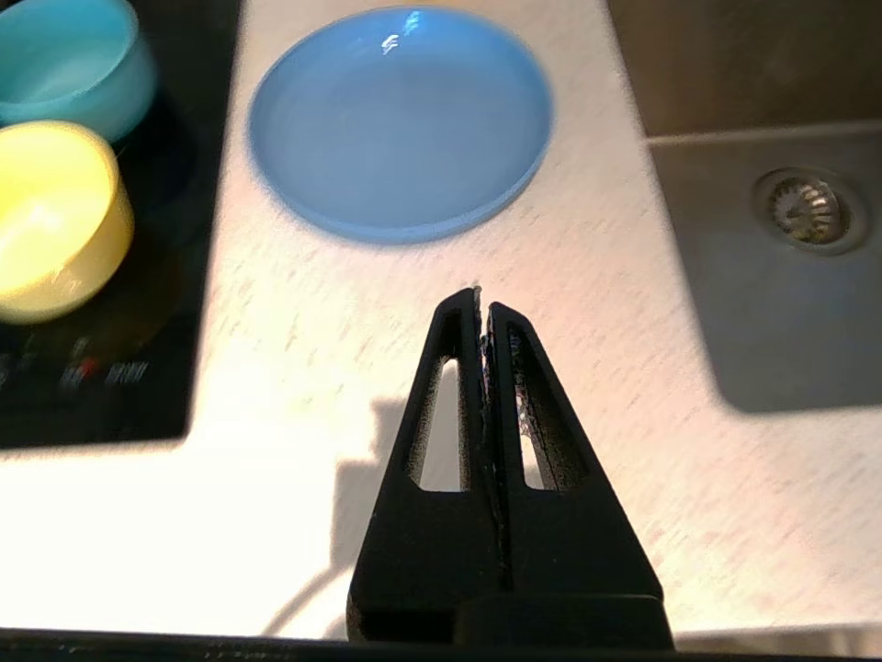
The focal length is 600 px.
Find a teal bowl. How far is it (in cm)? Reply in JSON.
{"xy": [57, 66], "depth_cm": 43.3}
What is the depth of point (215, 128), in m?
0.427
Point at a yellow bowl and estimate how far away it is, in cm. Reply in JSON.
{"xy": [14, 222], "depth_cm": 38.2}
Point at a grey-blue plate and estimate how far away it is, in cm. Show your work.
Position in the image: (401, 120)
Edge pixels: (248, 126), (551, 126)
Size in pixels = 551 - 248 = 303 px
Physical size ≈ 20.2 cm
Depth = focal length * physical size / size in pixels = 600 * 20.2 / 303 = 40.0 cm
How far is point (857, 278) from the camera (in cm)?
59.4
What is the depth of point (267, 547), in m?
0.301
